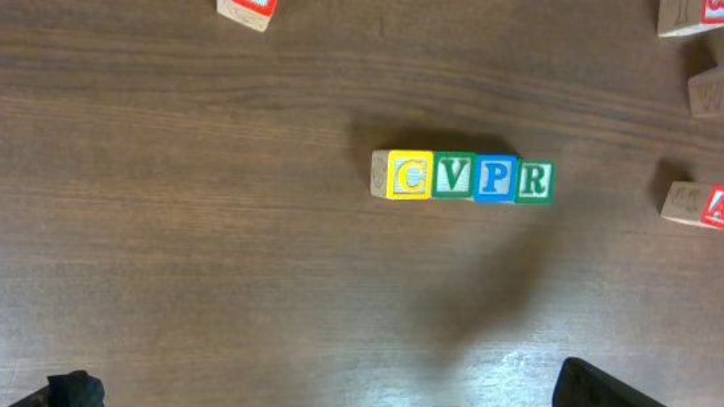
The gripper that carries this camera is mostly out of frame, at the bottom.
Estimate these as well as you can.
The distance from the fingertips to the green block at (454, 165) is 216 mm.
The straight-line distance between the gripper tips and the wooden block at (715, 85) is 401 mm.
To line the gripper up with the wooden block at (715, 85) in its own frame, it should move 297 mm right and 35 mm up.
